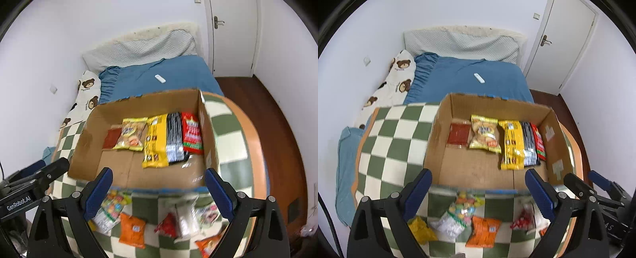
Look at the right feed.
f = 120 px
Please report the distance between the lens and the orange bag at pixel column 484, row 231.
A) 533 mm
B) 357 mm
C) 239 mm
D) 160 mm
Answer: C
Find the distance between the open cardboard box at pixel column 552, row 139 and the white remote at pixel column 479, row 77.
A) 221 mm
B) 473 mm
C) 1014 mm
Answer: C
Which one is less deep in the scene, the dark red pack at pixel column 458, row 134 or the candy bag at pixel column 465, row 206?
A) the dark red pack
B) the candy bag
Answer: B
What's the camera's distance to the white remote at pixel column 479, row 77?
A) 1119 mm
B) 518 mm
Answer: A
